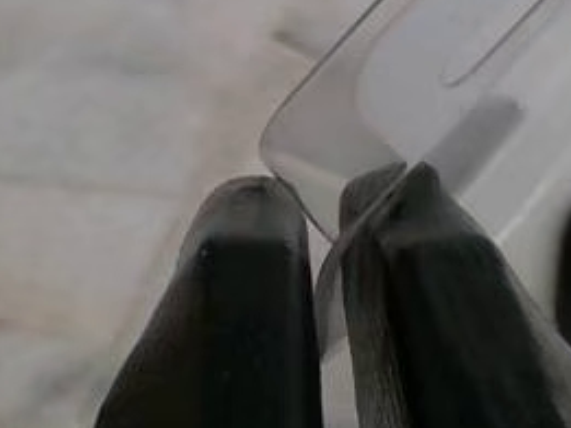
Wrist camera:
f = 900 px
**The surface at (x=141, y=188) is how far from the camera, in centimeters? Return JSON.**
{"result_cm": 73.0}

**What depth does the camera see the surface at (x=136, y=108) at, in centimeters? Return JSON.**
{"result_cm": 73.4}

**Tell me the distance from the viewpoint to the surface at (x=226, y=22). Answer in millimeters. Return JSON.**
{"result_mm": 717}

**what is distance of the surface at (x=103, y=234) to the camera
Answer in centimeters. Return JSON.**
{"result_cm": 73.8}

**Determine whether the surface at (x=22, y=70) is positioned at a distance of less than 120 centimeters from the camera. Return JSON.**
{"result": true}

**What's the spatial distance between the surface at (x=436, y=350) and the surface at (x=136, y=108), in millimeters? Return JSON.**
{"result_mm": 688}

